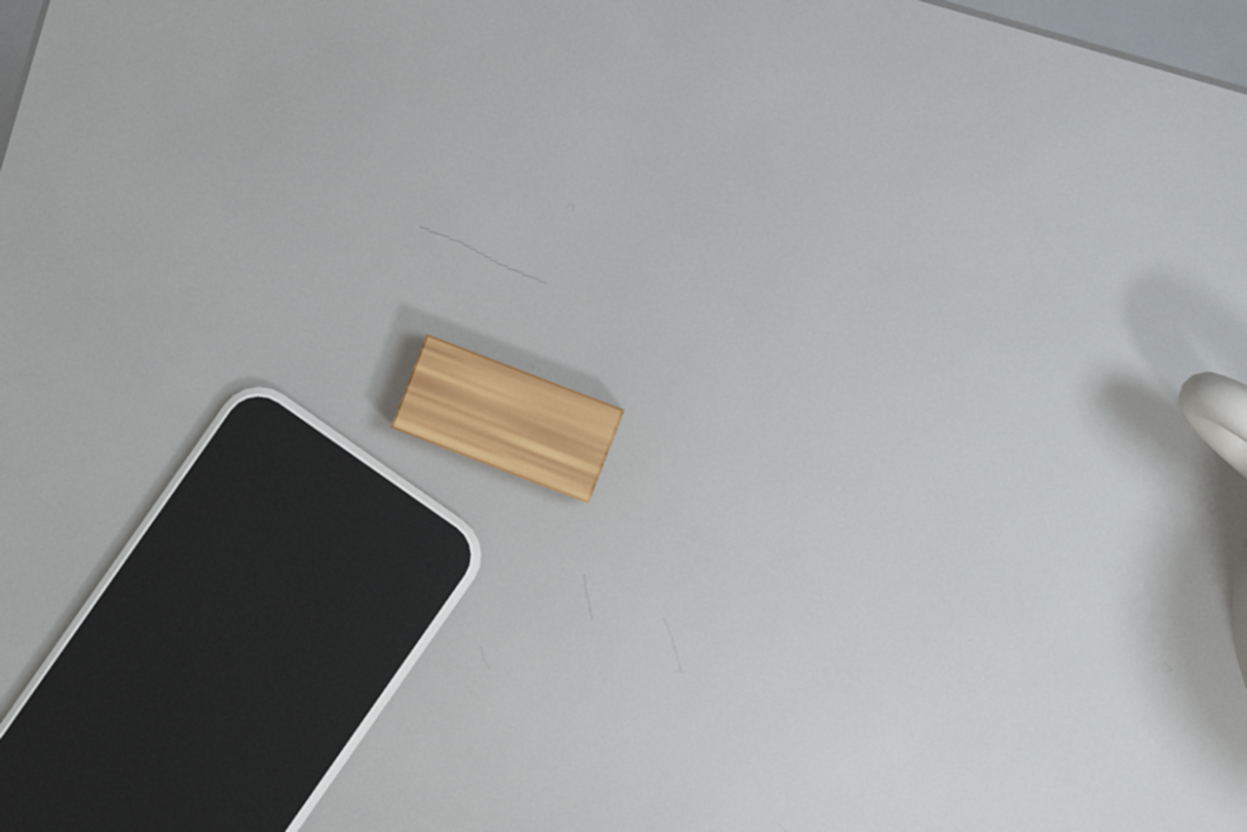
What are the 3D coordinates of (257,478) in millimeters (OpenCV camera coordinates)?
(-82, 14, 719)

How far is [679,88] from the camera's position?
72.9 centimetres

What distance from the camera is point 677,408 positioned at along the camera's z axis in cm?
72.8

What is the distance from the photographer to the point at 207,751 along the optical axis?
2.357 feet

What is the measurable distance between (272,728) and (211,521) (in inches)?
1.89

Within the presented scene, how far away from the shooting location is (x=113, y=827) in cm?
71.8

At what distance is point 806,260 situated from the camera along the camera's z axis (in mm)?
728

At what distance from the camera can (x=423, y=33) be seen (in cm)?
72.9

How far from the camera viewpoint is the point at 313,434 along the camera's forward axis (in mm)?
719

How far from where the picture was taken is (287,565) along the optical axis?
719 mm

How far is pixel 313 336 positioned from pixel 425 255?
31mm

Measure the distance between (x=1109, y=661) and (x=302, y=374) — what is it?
0.193m

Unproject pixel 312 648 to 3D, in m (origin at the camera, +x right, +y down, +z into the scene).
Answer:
(-0.069, 0.052, 0.719)

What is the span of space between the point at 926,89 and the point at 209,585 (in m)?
0.196

